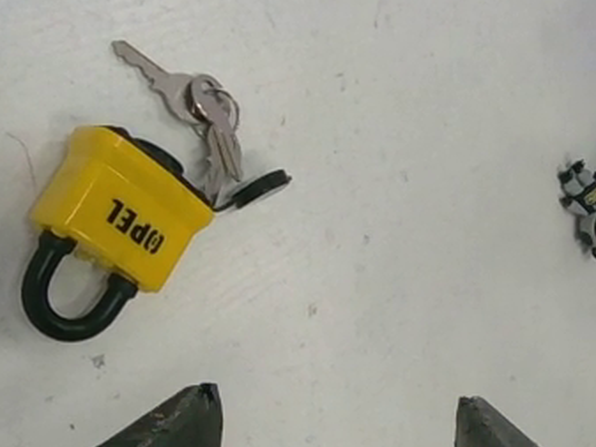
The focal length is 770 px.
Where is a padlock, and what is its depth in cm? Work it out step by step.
Pixel: (122, 212)
Edges: (56, 337), (157, 147)
Span in pixels = sqrt((157 - 56)^2 + (337 - 147)^2) = 215 px
Real span ≈ 6.8 cm
Distance from the camera = focal length * real span / span in pixels = 770 * 6.8 / 215 = 24.4 cm
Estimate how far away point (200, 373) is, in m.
0.289
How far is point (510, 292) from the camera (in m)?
0.416
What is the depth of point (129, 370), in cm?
27.0
